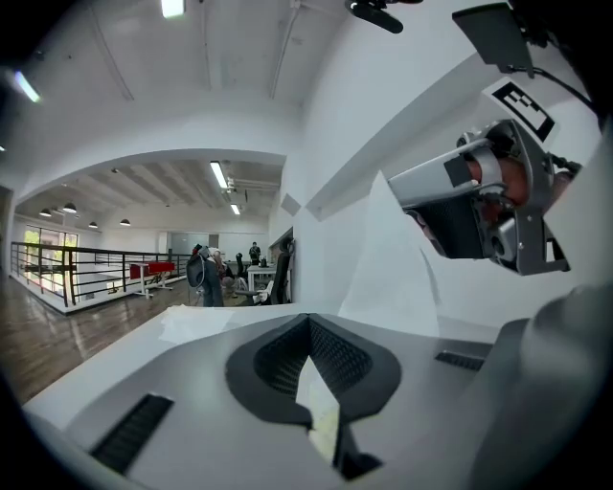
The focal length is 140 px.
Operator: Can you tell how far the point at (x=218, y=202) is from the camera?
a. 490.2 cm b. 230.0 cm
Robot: a.
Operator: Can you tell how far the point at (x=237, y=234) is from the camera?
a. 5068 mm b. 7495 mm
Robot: a.
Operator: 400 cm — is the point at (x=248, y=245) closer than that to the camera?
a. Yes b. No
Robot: b.
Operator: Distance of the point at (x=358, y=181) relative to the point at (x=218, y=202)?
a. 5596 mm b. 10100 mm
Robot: a.
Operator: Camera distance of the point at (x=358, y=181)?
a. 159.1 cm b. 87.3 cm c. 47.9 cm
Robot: b.
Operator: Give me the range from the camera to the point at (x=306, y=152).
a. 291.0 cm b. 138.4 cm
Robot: b.
